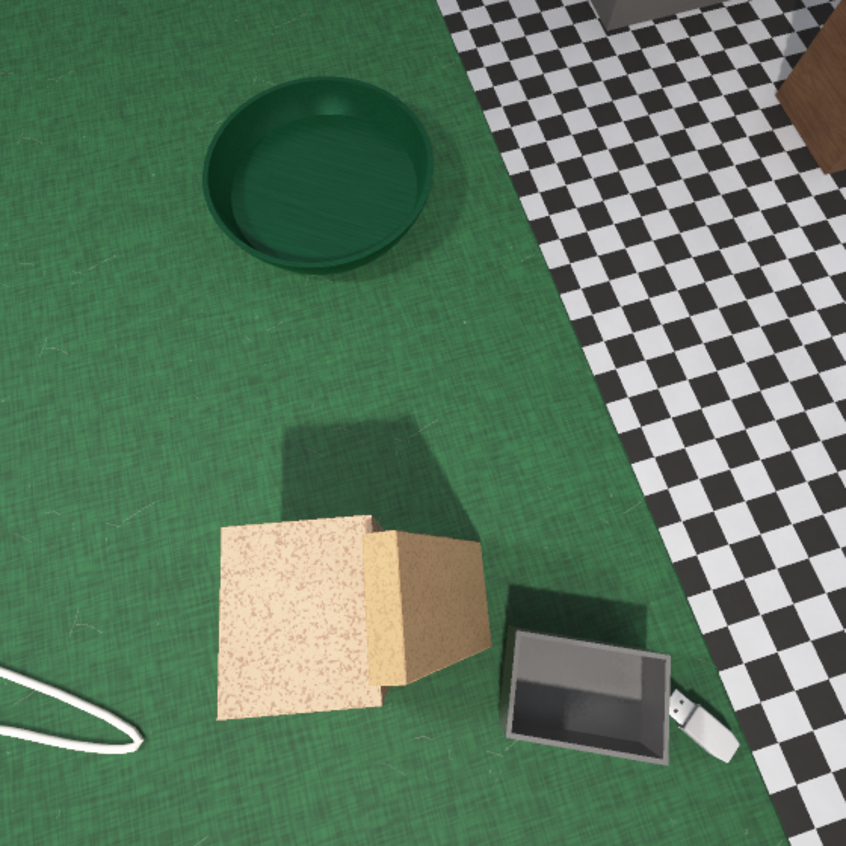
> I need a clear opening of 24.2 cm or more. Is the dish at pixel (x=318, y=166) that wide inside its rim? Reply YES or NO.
NO
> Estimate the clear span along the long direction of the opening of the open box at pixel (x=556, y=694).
6.9 cm
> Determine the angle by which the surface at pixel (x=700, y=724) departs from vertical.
89°
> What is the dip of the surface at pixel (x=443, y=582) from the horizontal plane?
68°
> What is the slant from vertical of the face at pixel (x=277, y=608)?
90°
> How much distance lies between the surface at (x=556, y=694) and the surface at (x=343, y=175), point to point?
34.5 cm
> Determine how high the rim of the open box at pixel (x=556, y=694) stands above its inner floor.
2.9 cm
